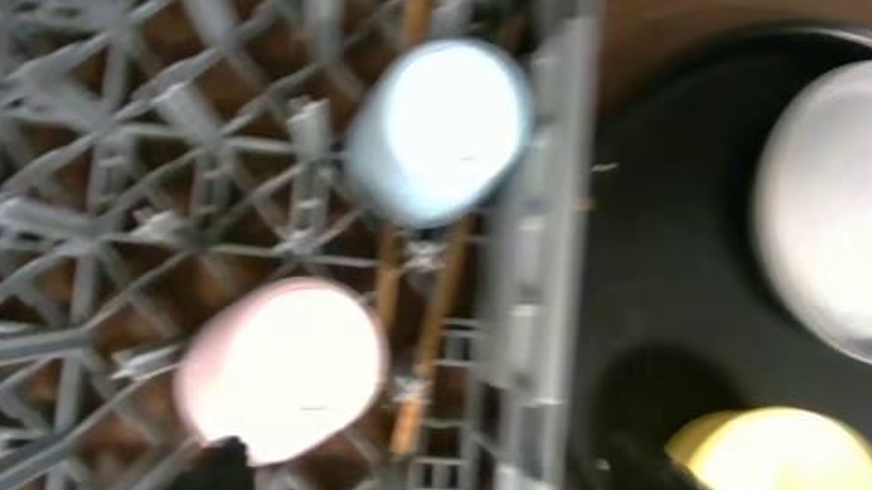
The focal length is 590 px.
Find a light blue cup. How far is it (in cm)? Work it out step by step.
Position in the image: (437, 135)
Endpoints: (377, 86), (502, 175)
Size in pixels = √((502 − 377)² + (175 − 86)²) = 153 px
True size ≈ 6.0 cm
Distance from the camera = focal length × true size / size in pixels = 590 × 6.0 / 153 = 23.1 cm
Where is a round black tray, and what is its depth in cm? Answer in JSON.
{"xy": [696, 348], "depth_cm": 35.0}
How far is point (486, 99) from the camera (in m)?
0.228
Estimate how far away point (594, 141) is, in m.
0.343
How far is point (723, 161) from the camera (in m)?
0.361
